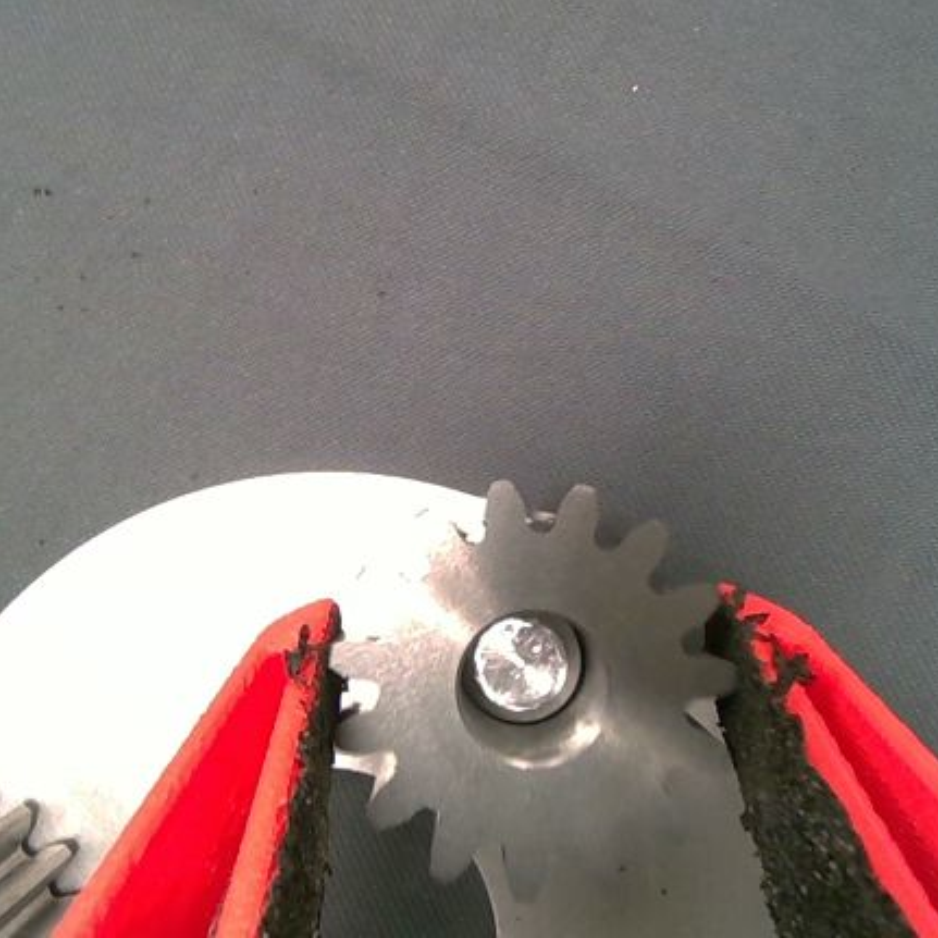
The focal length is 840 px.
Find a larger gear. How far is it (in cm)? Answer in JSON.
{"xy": [593, 812], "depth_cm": 7.9}
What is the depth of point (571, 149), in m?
0.144
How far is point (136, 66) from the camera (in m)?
0.145
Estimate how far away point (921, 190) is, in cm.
14.1
